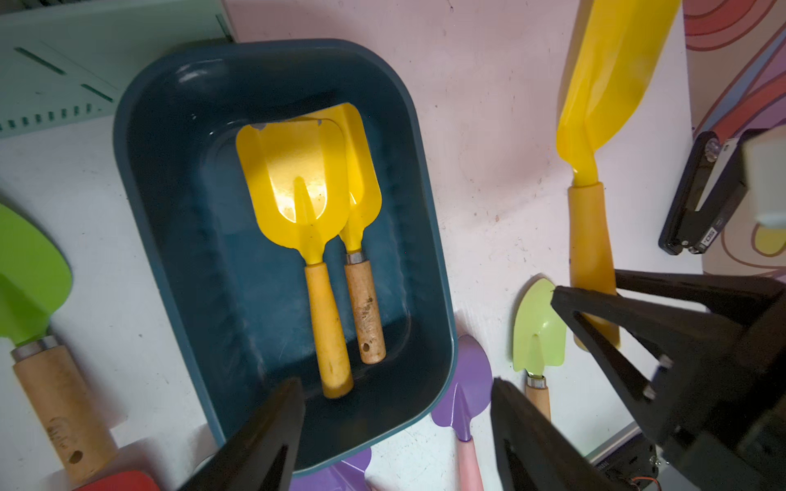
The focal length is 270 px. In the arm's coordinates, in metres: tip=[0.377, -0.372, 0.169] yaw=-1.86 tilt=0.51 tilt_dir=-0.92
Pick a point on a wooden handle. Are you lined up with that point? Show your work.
Wooden handle: at (358, 271)
Where the gripper would land: (339, 293)
Error right in the picture ~ 0.012 m
Error up in the picture ~ 0.021 m
Picture right, in the arm's axes = (cos(yaw), sin(yaw)) = (cos(-1.86), sin(-1.86)) = (-0.285, -0.958)
Picture up, in the arm's axes = (-sin(yaw), cos(yaw)) = (0.958, -0.285)
Move = error right * picture right + error up * picture up = 0.012 * (-0.285, -0.958) + 0.021 * (0.958, -0.285) = (0.017, -0.017) m
Target = tip + move = (0.377, -0.372) + (0.017, -0.017) = (0.394, -0.389) m
Length of the move = sqrt(0.017**2 + (-0.017)**2) = 0.024 m
Lined up (within 0.02 m)? 0.024 >= 0.02, so no
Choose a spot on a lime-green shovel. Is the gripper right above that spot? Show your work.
Lime-green shovel: at (538, 326)
Where the gripper would land: (339, 293)
Error right in the picture ~ 0.217 m
Error up in the picture ~ -0.050 m
Picture right, in the arm's axes = (cos(yaw), sin(yaw)) = (cos(-1.86), sin(-1.86)) = (-0.285, -0.958)
Picture up, in the arm's axes = (-sin(yaw), cos(yaw)) = (0.958, -0.285)
Move = error right * picture right + error up * picture up = 0.217 * (-0.285, -0.958) + (-0.050) * (0.958, -0.285) = (-0.110, -0.194) m
Target = tip + move = (0.377, -0.372) + (-0.110, -0.194) = (0.267, -0.566) m
Length of the move = sqrt((-0.110)**2 + (-0.194)**2) = 0.223 m
Lined up (within 0.02 m)? 0.223 >= 0.02, so no
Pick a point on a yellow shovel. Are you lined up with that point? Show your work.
Yellow shovel: at (293, 159)
Where the gripper would land: (339, 293)
Error right in the picture ~ -0.034 m
Error up in the picture ~ 0.098 m
Picture right, in the arm's axes = (cos(yaw), sin(yaw)) = (cos(-1.86), sin(-1.86)) = (-0.285, -0.958)
Picture up, in the arm's axes = (-sin(yaw), cos(yaw)) = (0.958, -0.285)
Move = error right * picture right + error up * picture up = -0.034 * (-0.285, -0.958) + 0.098 * (0.958, -0.285) = (0.104, 0.005) m
Target = tip + move = (0.377, -0.372) + (0.104, 0.005) = (0.481, -0.367) m
Length of the move = sqrt(0.104**2 + 0.005**2) = 0.104 m
Lined up (within 0.02 m)? 0.104 >= 0.02, so no
